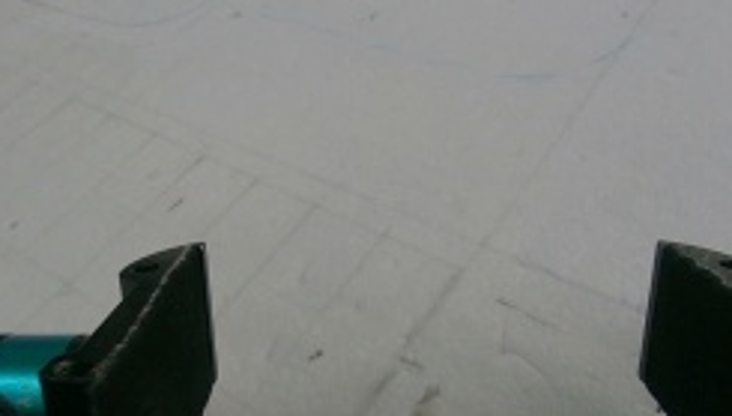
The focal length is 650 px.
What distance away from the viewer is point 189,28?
0.22m

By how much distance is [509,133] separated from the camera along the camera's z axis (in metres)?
0.16

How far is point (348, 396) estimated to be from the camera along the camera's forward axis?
0.395 feet

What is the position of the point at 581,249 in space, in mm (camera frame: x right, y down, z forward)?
(45, 9, 135)

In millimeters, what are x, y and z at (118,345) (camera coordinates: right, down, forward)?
(-27, 15, 70)

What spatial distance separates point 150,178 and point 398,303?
79 millimetres

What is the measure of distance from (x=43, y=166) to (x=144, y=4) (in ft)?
0.27

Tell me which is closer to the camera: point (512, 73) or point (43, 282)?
point (43, 282)

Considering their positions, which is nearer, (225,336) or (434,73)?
(225,336)

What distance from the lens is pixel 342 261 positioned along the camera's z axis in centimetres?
14.3

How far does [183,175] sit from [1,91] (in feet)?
0.28

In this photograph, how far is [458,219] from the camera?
0.478 ft

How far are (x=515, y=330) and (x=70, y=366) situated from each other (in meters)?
0.08

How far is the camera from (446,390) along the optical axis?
0.12 m

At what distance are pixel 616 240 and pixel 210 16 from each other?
0.15 m

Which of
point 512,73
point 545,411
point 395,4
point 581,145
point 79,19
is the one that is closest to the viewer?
point 545,411

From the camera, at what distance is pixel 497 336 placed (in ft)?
0.41

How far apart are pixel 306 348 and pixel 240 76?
0.322 ft

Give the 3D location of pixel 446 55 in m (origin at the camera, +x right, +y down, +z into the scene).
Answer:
(0.023, -0.043, 0.187)

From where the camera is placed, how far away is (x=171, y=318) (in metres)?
0.08

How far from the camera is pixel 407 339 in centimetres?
12.7

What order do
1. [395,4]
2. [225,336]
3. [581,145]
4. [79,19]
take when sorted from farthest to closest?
[79,19] → [395,4] → [581,145] → [225,336]
